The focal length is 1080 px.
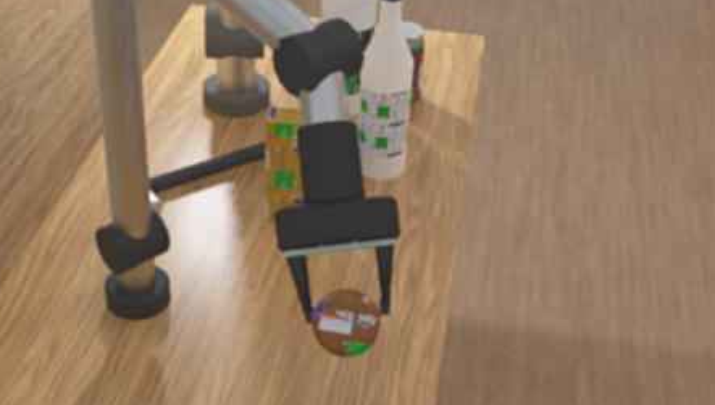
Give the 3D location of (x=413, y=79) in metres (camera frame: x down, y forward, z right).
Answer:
(-0.207, 1.830, 0.095)

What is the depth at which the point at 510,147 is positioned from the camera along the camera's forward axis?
2.948m

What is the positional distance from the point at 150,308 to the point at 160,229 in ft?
0.348

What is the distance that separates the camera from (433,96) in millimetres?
1896

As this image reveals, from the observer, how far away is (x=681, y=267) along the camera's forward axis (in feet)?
8.339

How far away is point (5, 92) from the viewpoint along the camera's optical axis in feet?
5.877

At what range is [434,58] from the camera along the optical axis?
79.24 inches

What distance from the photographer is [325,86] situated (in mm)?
1069

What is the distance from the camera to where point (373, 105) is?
1602 mm

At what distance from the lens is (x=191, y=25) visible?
2.086 meters

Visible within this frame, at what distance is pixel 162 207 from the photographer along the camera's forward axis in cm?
156.6

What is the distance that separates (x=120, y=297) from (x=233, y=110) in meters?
0.520

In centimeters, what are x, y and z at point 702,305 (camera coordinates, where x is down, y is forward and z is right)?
(23.1, 242.8, 77.2)

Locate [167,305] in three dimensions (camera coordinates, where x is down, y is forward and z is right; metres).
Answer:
(0.133, 1.395, -0.245)

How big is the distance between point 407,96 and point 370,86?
60 millimetres

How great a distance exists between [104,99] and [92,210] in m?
0.393
